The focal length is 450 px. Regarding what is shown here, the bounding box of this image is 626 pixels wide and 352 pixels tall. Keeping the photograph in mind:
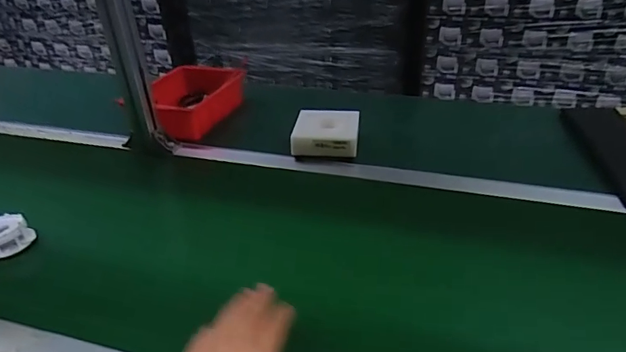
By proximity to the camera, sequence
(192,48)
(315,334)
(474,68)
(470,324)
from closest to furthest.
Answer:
(470,324), (315,334), (474,68), (192,48)

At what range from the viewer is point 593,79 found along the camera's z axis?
192.0 cm

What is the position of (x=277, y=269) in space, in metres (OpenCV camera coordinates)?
(-0.090, 0.234, 1.144)

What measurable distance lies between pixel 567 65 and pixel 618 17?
0.239 meters

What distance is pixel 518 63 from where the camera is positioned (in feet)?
6.444

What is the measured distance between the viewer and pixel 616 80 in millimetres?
1893

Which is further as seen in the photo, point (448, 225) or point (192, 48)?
point (192, 48)

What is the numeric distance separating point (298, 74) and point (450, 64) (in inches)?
28.20

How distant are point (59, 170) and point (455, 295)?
0.859 m

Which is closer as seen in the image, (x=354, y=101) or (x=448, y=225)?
(x=448, y=225)

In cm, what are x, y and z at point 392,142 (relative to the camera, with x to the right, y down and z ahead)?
(41.7, -17.6, 239.1)

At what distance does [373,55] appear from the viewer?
6.822ft

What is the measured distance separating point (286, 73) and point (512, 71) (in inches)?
40.83

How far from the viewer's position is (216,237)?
42.31 inches

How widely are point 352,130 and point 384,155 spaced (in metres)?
1.609

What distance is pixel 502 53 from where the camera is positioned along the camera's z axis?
1965 mm

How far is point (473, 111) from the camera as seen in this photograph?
2.172 m

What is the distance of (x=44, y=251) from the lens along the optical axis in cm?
82.9

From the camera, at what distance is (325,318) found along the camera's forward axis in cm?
114.7

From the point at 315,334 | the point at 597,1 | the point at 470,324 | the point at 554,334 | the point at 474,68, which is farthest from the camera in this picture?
the point at 474,68

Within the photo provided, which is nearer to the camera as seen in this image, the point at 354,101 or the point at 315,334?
the point at 315,334

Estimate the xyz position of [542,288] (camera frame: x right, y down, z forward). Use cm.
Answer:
(44.4, 21.8, 87.9)

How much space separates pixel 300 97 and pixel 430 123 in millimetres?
667
